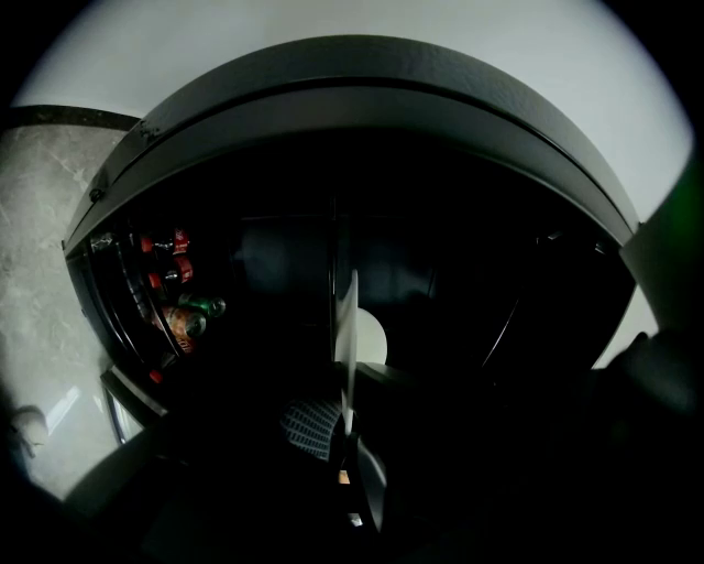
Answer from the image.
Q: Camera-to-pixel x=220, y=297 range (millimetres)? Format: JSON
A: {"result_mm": 306}
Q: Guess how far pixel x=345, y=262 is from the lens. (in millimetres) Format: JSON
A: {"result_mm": 336}
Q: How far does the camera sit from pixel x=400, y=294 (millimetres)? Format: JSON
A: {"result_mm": 363}
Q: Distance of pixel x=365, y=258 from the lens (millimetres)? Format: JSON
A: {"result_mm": 333}
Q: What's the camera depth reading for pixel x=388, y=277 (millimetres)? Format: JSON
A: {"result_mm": 348}
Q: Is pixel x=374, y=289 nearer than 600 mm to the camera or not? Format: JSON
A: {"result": true}
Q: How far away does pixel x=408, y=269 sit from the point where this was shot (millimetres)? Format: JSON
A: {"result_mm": 340}
